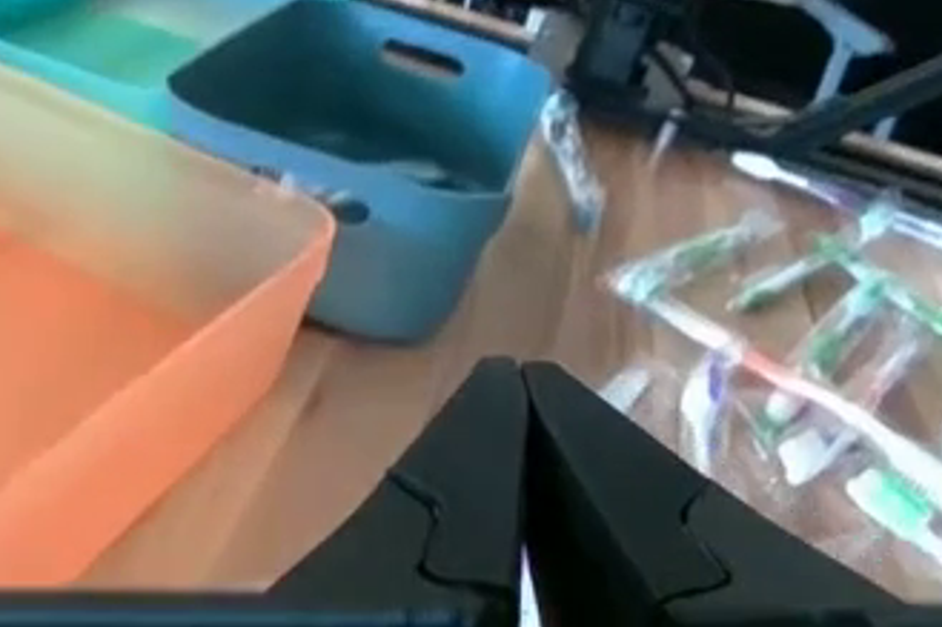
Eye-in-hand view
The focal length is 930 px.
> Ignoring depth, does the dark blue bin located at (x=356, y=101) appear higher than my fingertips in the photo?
yes
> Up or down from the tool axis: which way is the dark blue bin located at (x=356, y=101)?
down
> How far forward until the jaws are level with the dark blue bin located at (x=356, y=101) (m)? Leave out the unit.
0.437
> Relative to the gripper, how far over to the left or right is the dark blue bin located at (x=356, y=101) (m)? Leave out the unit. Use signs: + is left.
0.054
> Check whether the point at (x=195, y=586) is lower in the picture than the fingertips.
yes
